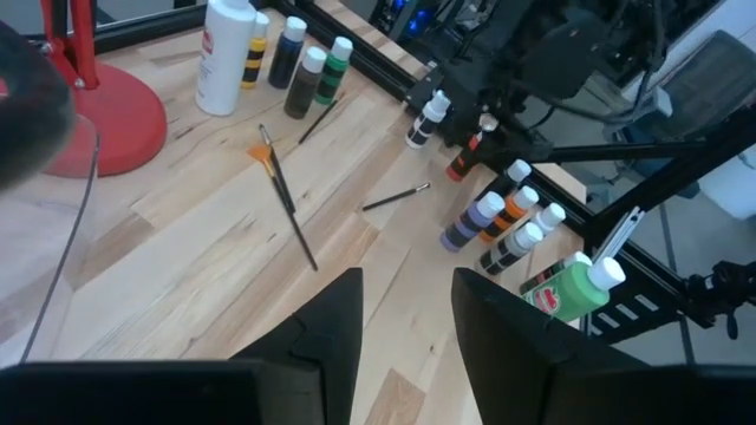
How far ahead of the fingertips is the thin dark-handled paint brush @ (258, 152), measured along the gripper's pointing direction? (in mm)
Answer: about 381 mm
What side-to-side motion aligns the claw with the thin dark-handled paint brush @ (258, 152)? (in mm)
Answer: 165 mm left
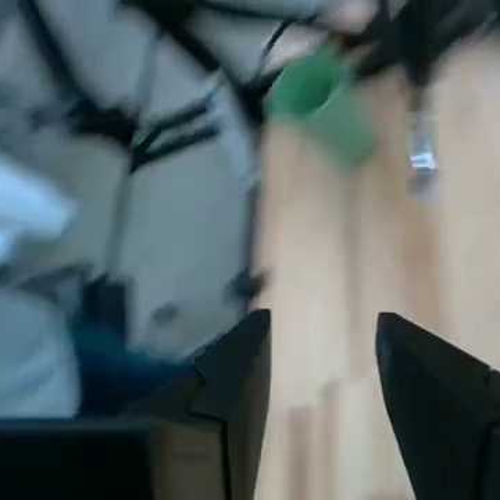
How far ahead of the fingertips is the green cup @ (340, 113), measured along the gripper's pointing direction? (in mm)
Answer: about 391 mm
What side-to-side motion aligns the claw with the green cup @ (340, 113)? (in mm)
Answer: 47 mm right
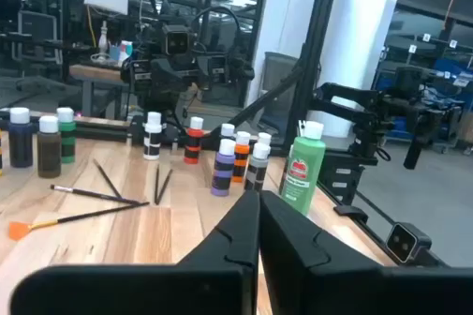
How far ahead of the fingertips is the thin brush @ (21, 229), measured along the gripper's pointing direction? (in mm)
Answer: about 216 mm
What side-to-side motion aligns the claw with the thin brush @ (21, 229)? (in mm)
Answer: 275 mm left
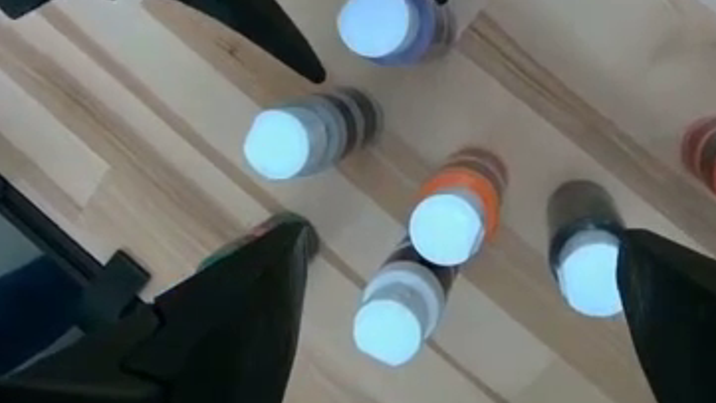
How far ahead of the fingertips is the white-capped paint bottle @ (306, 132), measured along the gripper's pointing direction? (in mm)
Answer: about 130 mm
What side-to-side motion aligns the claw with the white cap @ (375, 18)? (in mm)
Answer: 21 mm left
